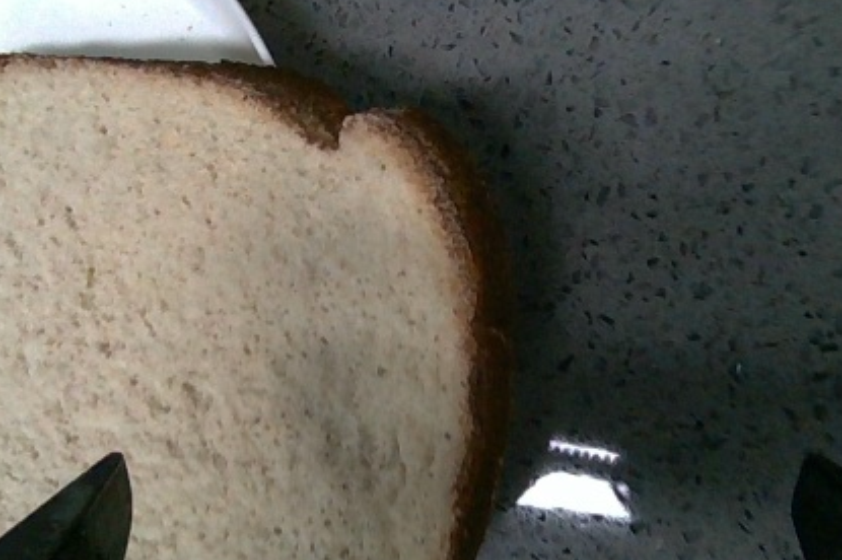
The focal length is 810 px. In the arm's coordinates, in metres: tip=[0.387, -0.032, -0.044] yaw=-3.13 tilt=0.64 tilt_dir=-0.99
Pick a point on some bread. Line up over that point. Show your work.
Bread: pixel (214, 276)
Going straight down, the gripper lands at: (474, 457)
Error right in the image ~ -0.047 m
Error up in the image ~ 0.025 m
Image right, in the arm's axes = (cos(yaw), sin(yaw)) = (cos(-3.13), sin(-3.13)) = (-1.000, -0.012)
Image up, in the arm's axes = (-sin(yaw), cos(yaw)) = (0.012, -1.000)
Move = error right * image right + error up * image up = -0.047 * (-1.000, -0.012) + 0.025 * (0.012, -1.000) = (0.047, -0.024) m
Target = tip + move = (0.387, -0.032) + (0.047, -0.024) = (0.434, -0.056) m
Distance to move = sqrt(0.047**2 + (-0.024)**2) = 0.053 m
Lined up before moving (within 0.02 m)? 0.053 >= 0.02, so no
